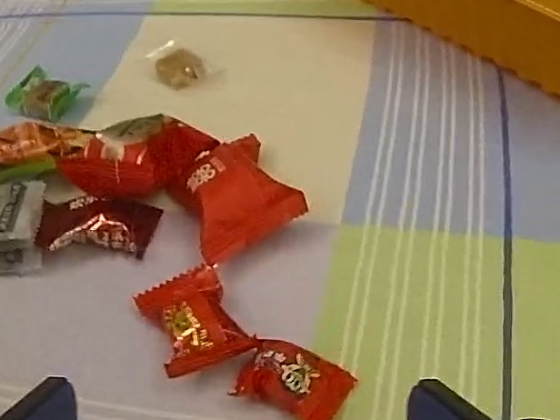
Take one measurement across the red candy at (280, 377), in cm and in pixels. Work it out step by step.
Physical size ≈ 3.5 cm
Opposite edges: (248, 359), (338, 409)
Size in the image = sqrt((338 - 248)^2 + (409 - 359)^2) = 103 px
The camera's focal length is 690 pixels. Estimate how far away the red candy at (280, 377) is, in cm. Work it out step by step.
Depth = focal length * physical size / size in the image = 690 * 3.5 / 103 = 23.4 cm
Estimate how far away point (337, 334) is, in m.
0.254
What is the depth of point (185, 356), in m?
0.236
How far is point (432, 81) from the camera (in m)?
0.355
